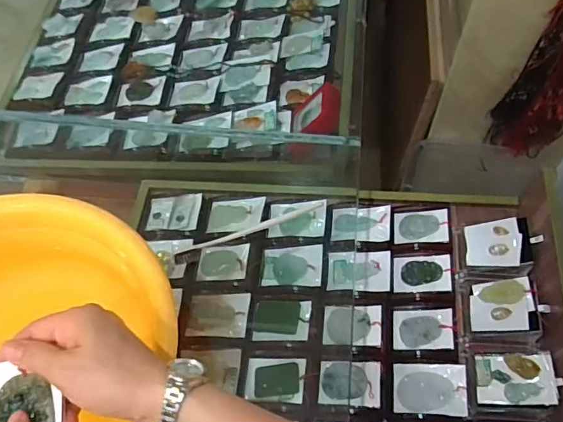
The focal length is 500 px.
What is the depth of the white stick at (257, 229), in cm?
54.0
